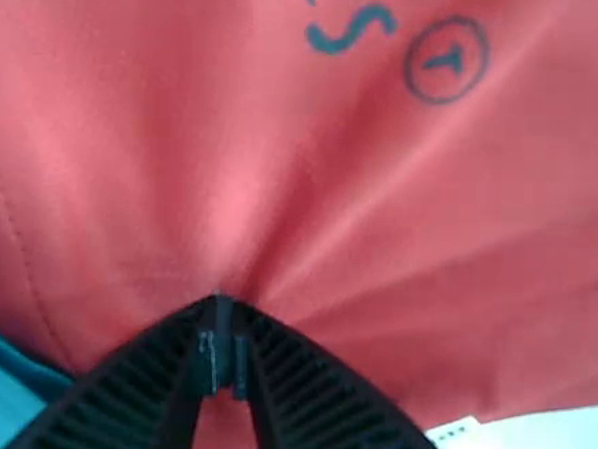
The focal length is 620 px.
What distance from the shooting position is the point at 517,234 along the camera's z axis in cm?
13.3

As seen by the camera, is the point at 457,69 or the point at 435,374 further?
the point at 435,374

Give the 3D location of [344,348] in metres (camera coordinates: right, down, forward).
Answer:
(0.010, 0.027, 0.133)

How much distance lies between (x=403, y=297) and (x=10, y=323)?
0.264 ft

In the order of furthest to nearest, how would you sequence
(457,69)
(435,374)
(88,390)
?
(435,374) > (457,69) > (88,390)

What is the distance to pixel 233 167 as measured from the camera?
0.115 metres

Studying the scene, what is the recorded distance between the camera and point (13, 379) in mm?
118

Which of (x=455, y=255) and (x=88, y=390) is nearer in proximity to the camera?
(x=88, y=390)

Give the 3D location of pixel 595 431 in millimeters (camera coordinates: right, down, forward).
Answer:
(63, 44, 136)

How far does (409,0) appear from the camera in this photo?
11.0 centimetres

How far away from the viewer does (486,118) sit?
0.397ft

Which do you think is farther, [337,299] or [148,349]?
[337,299]

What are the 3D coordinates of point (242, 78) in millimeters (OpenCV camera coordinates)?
(-10, -26, 109)

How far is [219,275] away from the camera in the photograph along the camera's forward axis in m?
0.123

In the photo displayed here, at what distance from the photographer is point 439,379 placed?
5.51 inches

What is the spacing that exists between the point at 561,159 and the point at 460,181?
2.0cm

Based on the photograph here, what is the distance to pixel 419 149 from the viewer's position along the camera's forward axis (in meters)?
0.118

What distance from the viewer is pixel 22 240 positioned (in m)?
0.112

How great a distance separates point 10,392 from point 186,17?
0.079 metres

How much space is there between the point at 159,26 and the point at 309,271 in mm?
54

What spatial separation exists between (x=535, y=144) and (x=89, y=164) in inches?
3.37

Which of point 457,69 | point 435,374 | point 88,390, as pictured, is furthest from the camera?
point 435,374

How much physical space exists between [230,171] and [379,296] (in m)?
0.042
